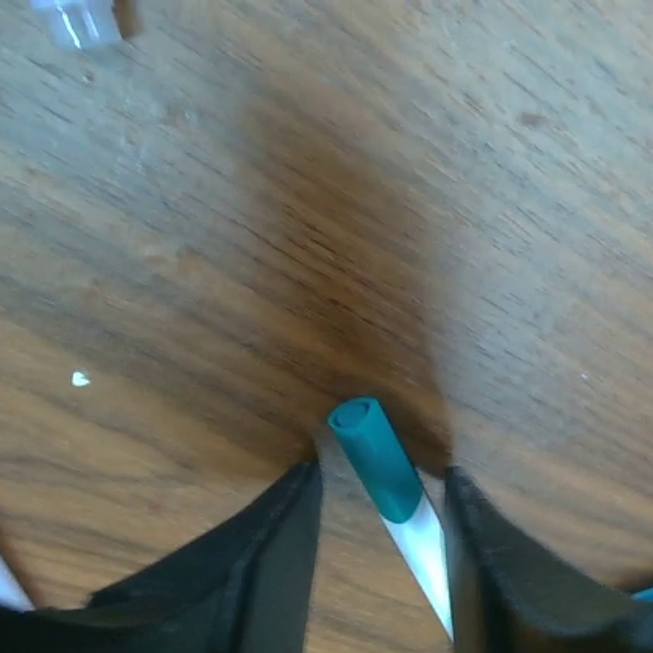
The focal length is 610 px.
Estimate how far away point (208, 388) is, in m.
0.135
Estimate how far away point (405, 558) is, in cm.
16.1
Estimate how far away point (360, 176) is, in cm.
11.5
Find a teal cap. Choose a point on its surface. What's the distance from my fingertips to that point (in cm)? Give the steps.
Where the fingertips would meet: pixel (380, 479), depth ≈ 14.8 cm
Teal cap: pixel (360, 424), depth ≈ 13.4 cm
Forward = object depth − fingertip depth = 13.4 − 14.8 = -1.4 cm
Right of the fingertips ≈ -0.3 cm
Down from the fingertips ≈ -1.4 cm
Distance = √(forward² + right² + down²) = √((-1.4)² + (-0.3)² + (-1.4)²) = 2.0 cm
